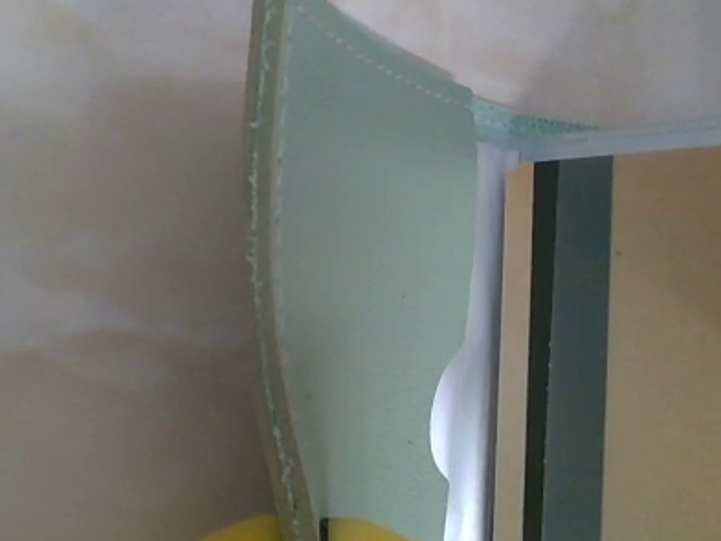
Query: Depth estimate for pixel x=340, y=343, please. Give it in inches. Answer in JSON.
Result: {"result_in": 3.5}
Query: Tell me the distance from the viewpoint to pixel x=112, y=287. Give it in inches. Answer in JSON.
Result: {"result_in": 3.6}
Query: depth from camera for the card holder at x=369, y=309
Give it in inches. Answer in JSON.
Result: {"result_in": 3.7}
